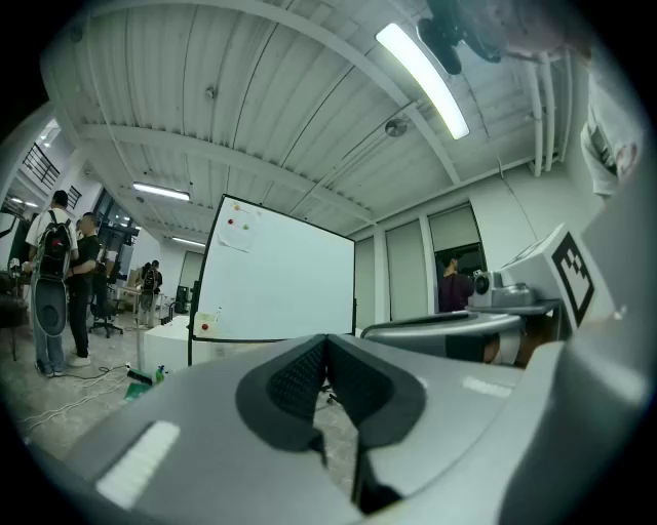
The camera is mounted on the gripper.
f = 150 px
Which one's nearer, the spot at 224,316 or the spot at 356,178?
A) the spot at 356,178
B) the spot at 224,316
B

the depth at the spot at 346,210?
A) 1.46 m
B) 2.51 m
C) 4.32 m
B

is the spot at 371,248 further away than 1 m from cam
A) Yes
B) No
A

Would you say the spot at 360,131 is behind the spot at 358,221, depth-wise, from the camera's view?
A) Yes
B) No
B

